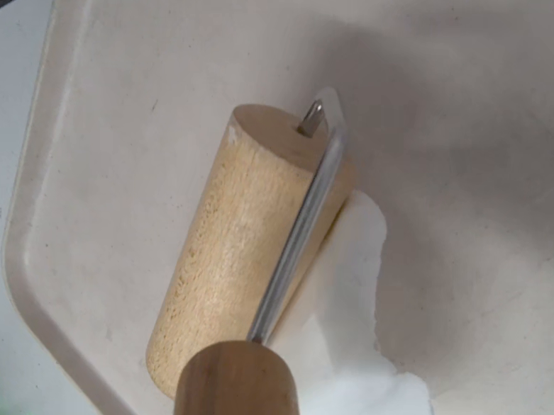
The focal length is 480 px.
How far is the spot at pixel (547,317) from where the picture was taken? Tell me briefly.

From where the picture was taken, the spot at pixel (547,317) is about 0.151 m away.

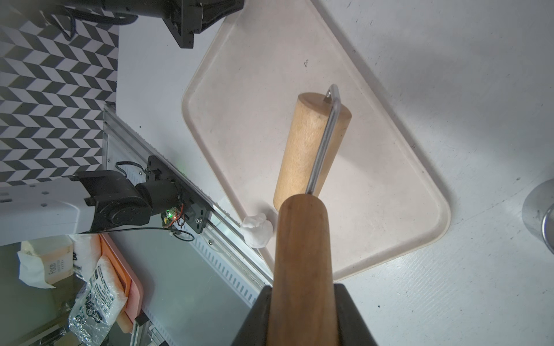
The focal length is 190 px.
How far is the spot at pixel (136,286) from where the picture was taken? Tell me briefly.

From where the picture was taken, the spot at pixel (136,286) is about 0.540 m away.

